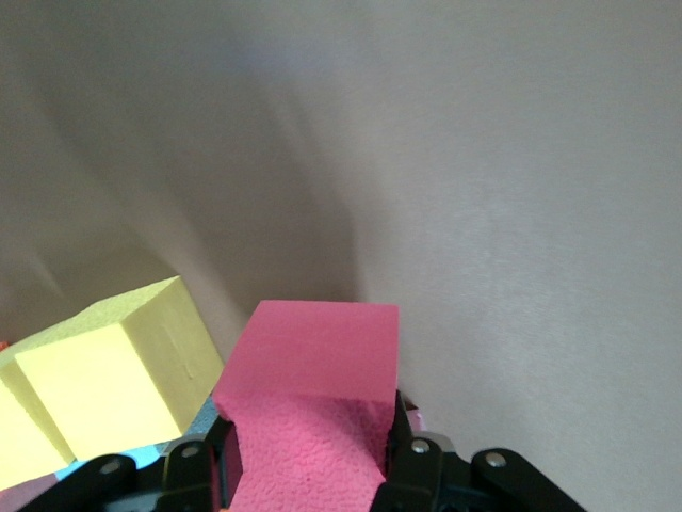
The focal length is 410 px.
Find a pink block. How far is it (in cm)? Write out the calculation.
Pixel: (309, 381)
Edge pixels: (216, 406), (393, 406)
Span in the image = 393 - 216 = 177 px
Actual span ~ 5.4 cm
Distance = focal length * actual span / span in the image = 410 * 5.4 / 177 = 12.5 cm
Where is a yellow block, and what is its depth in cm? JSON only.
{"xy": [122, 373], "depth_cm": 18.5}
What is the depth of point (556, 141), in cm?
19.8
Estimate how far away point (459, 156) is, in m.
0.203
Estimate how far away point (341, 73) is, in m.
0.197
